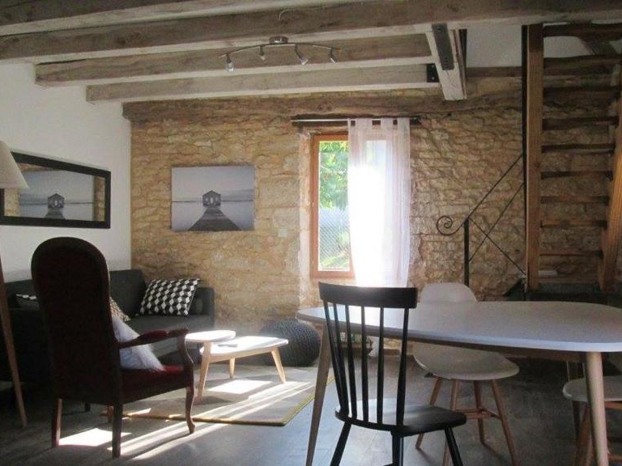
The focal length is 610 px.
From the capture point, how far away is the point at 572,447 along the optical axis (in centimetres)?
321

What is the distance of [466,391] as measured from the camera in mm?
4515

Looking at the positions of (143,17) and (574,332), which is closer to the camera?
(574,332)

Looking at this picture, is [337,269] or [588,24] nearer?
[588,24]

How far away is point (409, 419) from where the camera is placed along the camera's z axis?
2.01 meters

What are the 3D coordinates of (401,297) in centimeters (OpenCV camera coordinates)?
(28, 20, 187)

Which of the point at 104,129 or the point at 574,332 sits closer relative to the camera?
the point at 574,332

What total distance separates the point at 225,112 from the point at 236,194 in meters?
0.84

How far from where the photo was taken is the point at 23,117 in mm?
4895

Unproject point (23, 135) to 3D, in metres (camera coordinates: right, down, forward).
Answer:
(-2.27, -0.77, 4.87)

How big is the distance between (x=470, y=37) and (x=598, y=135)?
161 cm

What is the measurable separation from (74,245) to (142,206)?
3.35m

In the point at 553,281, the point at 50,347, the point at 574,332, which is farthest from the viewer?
the point at 553,281

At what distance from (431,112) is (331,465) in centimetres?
427

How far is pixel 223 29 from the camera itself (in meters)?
4.00

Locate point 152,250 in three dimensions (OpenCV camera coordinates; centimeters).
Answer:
(-166, 18, 642)

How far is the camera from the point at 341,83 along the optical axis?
521cm

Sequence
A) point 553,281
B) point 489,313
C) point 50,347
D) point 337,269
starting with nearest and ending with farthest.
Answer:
point 489,313 < point 50,347 < point 553,281 < point 337,269

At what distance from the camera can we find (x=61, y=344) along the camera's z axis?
3.32 meters

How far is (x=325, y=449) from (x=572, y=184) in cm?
360

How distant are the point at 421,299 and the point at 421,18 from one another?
164 centimetres

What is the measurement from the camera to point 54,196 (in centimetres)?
522

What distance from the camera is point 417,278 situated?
585 centimetres
